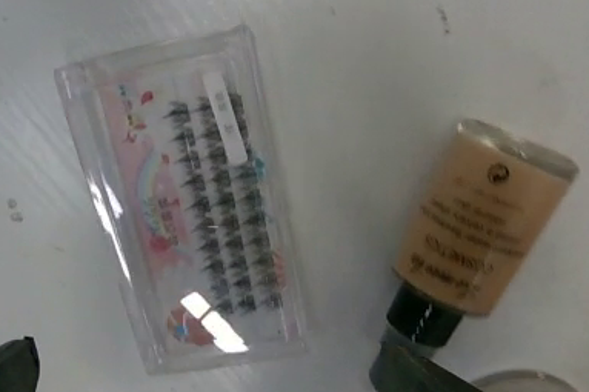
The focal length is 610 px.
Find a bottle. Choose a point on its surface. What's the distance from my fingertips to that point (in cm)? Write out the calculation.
Where the fingertips would meet: pixel (203, 356), depth ≈ 14.9 cm
Bottle: pixel (495, 191), depth ≈ 16.9 cm
Forward = object depth - fingertip depth = 16.9 - 14.9 = 2.0 cm
Right of the fingertips ≈ 8.1 cm
Down from the fingertips ≈ -4.4 cm
Distance = sqrt(forward^2 + right^2 + down^2) = sqrt(2.0^2 + 8.1^2 + (-4.4)^2) = 9.4 cm
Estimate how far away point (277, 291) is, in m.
0.224
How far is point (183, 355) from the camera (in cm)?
24.0
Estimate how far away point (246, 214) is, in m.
0.213
